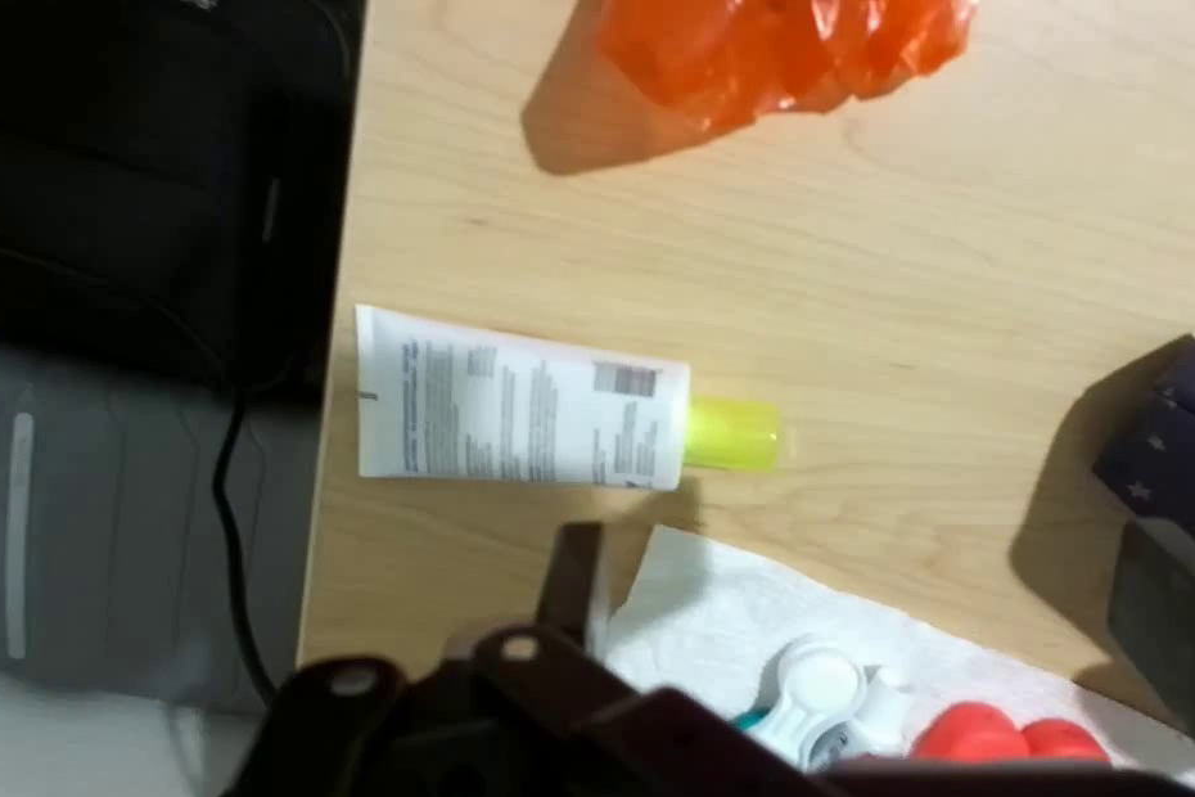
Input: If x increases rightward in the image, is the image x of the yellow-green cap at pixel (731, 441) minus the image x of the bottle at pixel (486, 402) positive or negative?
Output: positive
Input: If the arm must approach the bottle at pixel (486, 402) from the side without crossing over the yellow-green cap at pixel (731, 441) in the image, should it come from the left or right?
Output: left
